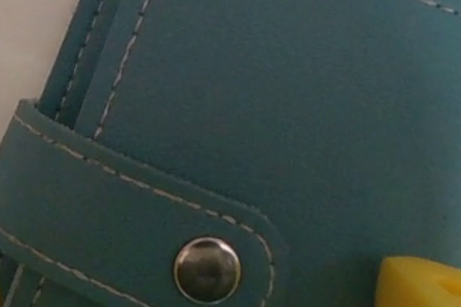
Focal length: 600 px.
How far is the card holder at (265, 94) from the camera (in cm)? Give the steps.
Real size ~ 6.1 cm
Edges: (10, 126), (377, 269)
Size in pixels = sqrt((377 - 10)**2 + (269 - 126)**2) = 394 px
Distance = focal length * real size / size in pixels = 600 * 6.1 / 394 = 9.3 cm
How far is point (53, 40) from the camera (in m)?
0.106
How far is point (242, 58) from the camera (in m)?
0.091
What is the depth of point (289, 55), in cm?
9.2
